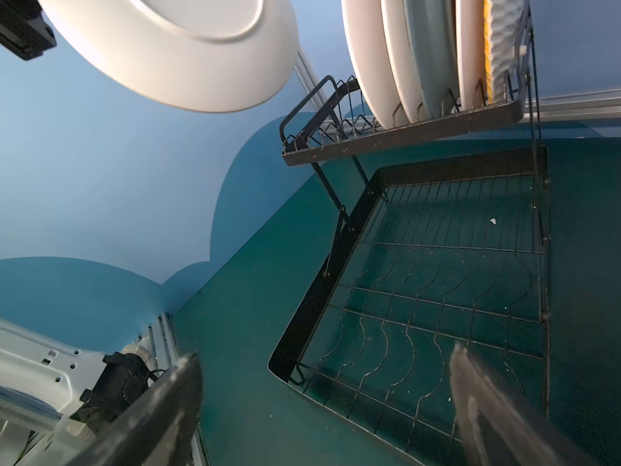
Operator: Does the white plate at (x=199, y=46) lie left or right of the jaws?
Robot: left
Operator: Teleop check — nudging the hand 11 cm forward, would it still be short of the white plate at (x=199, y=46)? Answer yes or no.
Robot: Yes.
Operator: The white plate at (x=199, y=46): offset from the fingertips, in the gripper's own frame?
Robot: 8.7 cm to the left, 9.6 cm up, 17.6 cm forward.
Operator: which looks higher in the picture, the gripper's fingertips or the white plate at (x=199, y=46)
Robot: The white plate at (x=199, y=46).
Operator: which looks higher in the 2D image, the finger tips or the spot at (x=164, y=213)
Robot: The spot at (x=164, y=213).
